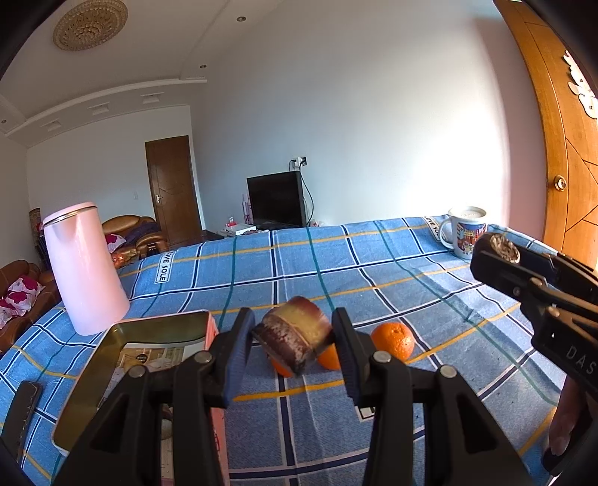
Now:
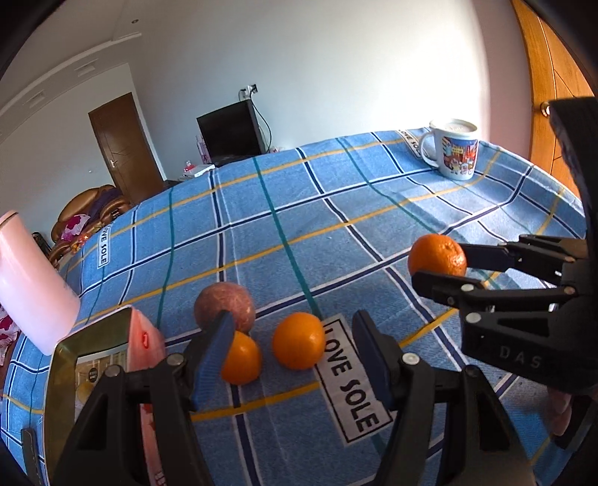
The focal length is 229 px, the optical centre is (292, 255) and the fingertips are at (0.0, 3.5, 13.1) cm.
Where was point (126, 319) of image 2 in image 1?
[197, 320]
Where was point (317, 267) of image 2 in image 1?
[349, 313]
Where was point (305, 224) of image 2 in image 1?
[342, 285]
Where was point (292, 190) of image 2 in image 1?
[335, 258]
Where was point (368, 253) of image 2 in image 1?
[387, 307]
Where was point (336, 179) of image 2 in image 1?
[370, 254]
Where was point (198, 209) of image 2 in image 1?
[258, 259]
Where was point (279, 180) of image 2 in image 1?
[325, 249]
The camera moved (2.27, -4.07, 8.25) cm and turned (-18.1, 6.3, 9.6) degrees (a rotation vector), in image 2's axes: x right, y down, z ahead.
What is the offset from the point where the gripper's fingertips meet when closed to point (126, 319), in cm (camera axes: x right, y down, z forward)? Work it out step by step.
Same point in image 1: (197, 320)
Lens distortion: too large to triangulate
Depth ≈ 16.9 cm
Right of the camera ≈ -15.8 cm
Down from the camera ≈ 6.0 cm
From the fingertips = (right, down, depth) − fingertips = (-15.8, 6.0, 16.9) − (0.0, 3.5, 13.1) = (-15.8, 2.5, 3.8) cm
Between the fingers? no
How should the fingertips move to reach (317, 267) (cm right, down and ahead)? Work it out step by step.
Same point in image 1: (349, 313)
Lens distortion: small
Corrected for the turn = (349, 313) rotated by (18.1, -6.3, -9.6) degrees = (324, 232)
Disparity in y = 232 − 267 = -35 px
Pixels from centre = 232 − 255 = -23 px
Depth = (focal length × move down − pixels from centre × move ahead) ÷ disparity = (229 × (-4.07) − (-23) × 8.25) ÷ (-35) = (-932.03 − (-189.75)) ÷ (-35) = -742.28 ÷ (-35) = 21.2 cm
Right of the camera = (x − centre x) × depth ÷ focal length = (317 − 292) × 21.2 ÷ 229 = 2.3 cm
Down from the camera = (y − centre y) × depth ÷ focal length = (267 − 255) × 21.2 ÷ 229 = 1.1 cm
From the fingertips = (right, down, depth) − fingertips = (2.3, 1.1, 21.2) − (0.0, 3.5, 13.1) = (2.3, -2.4, 8.1) cm
Between the fingers? no
